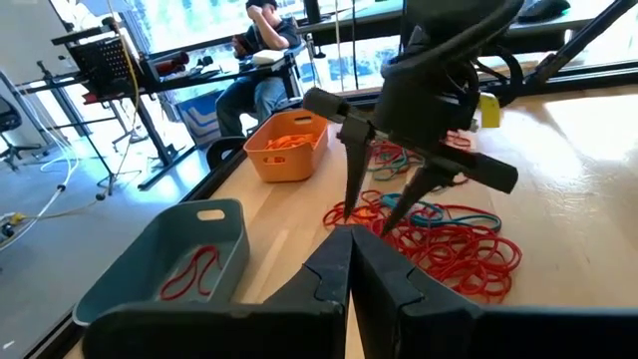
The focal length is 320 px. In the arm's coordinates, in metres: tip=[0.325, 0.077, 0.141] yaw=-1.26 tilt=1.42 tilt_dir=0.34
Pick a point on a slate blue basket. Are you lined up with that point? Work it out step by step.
Slate blue basket: at (189, 227)
Going straight down, the gripper lands: below the picture
Error right in the picture ≈ -0.191 m
Error up in the picture ≈ 0.214 m
Picture right, in the arm's axes = (cos(yaw), sin(yaw)) = (cos(-1.26), sin(-1.26)) = (0.306, -0.952)
Picture up, in the arm's axes = (-sin(yaw), cos(yaw)) = (0.952, 0.306)
Move = error right * picture right + error up * picture up = -0.191 * (0.306, -0.952) + 0.214 * (0.952, 0.306) = (0.145, 0.247) m
Goal = tip + move = (0.325, 0.077) + (0.145, 0.247) = (0.470, 0.324) m
Distance to move = sqrt(0.145^2 + 0.247^2) = 0.286 m
Lined up (within 0.02 m)? 0.286 >= 0.02, so no
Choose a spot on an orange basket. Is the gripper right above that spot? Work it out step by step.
Orange basket: at (284, 165)
Going straight down, the gripper lands: below the picture
Error right in the picture ≈ -0.088 m
Error up in the picture ≈ 0.327 m
Picture right, in the arm's axes = (cos(yaw), sin(yaw)) = (cos(-1.26), sin(-1.26)) = (0.306, -0.952)
Picture up, in the arm's axes = (-sin(yaw), cos(yaw)) = (0.952, 0.306)
Move = error right * picture right + error up * picture up = -0.088 * (0.306, -0.952) + 0.327 * (0.952, 0.306) = (0.284, 0.184) m
Goal = tip + move = (0.325, 0.077) + (0.284, 0.184) = (0.609, 0.261) m
Distance to move = sqrt(0.284^2 + 0.184^2) = 0.338 m
Lined up (within 0.02 m)? 0.338 >= 0.02, so no
